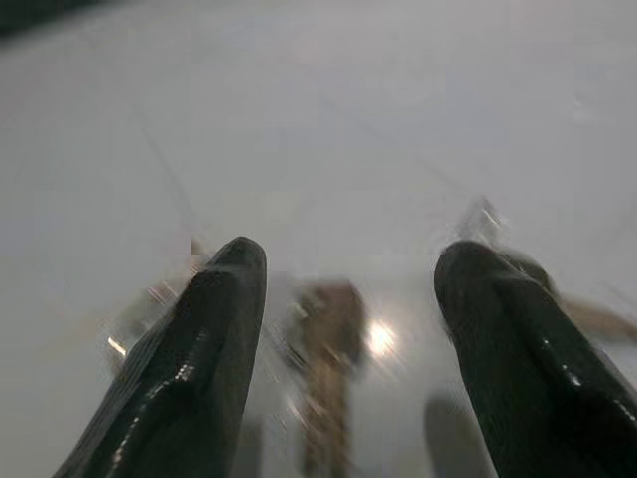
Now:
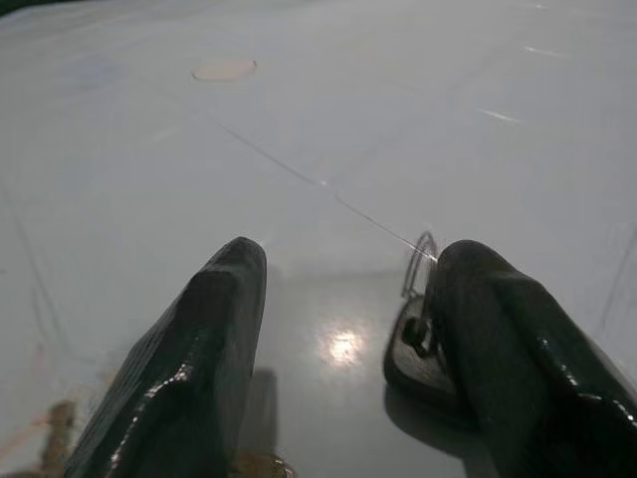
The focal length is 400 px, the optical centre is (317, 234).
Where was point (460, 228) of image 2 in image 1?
[494, 182]
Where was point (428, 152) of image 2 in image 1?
[478, 126]
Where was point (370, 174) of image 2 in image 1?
[427, 139]
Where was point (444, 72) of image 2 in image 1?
[504, 62]
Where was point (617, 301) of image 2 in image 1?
[609, 239]
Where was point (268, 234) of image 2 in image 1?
[342, 174]
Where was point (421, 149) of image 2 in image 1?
[473, 123]
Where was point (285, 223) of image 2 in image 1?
[355, 168]
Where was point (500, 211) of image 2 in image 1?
[530, 173]
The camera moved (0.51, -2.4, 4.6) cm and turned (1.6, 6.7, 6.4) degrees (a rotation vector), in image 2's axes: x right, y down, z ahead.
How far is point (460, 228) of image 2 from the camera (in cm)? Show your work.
Same point in image 1: (494, 182)
Lens distortion: small
With the camera's turn undone = (494, 182) rotated by (-1.6, -6.7, -6.4) degrees = (434, 179)
Disparity in y = 179 - 228 = -49 px
Pixels from centre = 179 - 234 = -55 px
Depth = (focal length * move down - pixels from centre * move ahead) / disparity = (400 * (-2.4) - (-55) * 4.6) / (-49) = (-960 - (-253)) / (-49) = -707 / (-49) = 14.4 cm
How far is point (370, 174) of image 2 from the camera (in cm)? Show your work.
Same point in image 1: (427, 139)
Lens distortion: small
With the camera's turn undone = (427, 139) rotated by (-1.6, -6.7, -6.4) degrees = (367, 144)
Disparity in y = 144 - 174 = -30 px
Pixels from centre = 144 - 234 = -90 px
Depth = (focal length * move down - pixels from centre * move ahead) / disparity = (400 * (-2.4) - (-90) * 4.6) / (-30) = (-960 - (-414)) / (-30) = -546 / (-30) = 18.2 cm
